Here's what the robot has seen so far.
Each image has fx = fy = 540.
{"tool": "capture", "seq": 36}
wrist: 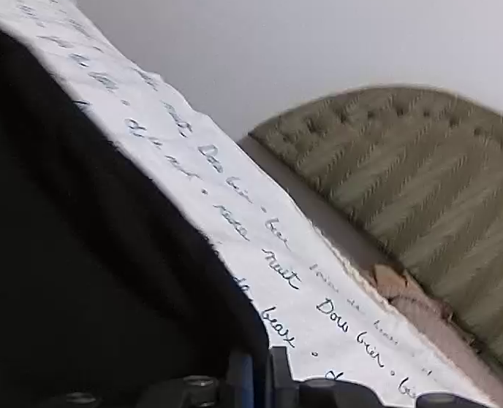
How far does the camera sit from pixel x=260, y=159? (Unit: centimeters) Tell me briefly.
Roughly 96.8 cm from the viewpoint.
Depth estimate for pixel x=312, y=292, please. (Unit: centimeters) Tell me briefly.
Maybe 46.4 cm.
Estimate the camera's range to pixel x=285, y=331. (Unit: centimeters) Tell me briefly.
Roughly 39.0 cm.
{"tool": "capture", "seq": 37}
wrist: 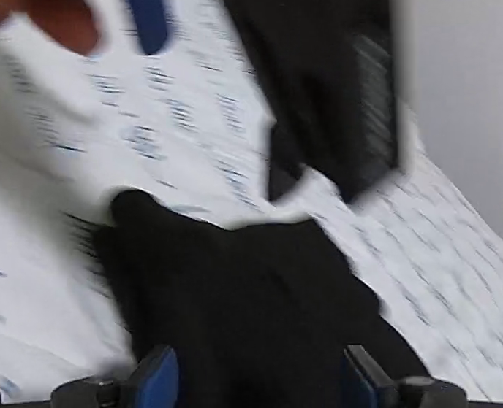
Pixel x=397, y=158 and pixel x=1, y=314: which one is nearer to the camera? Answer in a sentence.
Pixel x=397, y=158 is closer to the camera.
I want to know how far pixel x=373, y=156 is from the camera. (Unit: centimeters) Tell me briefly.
Roughly 13.2 cm from the viewpoint.
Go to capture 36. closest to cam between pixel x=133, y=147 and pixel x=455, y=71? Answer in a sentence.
It looks like pixel x=133, y=147 is nearer.
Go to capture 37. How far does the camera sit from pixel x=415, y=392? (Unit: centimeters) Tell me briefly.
Roughly 9.2 cm.
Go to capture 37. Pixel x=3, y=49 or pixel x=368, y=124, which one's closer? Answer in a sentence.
Pixel x=368, y=124 is closer.
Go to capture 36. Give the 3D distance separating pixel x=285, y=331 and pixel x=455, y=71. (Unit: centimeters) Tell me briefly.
Somewhere around 67.1 cm.
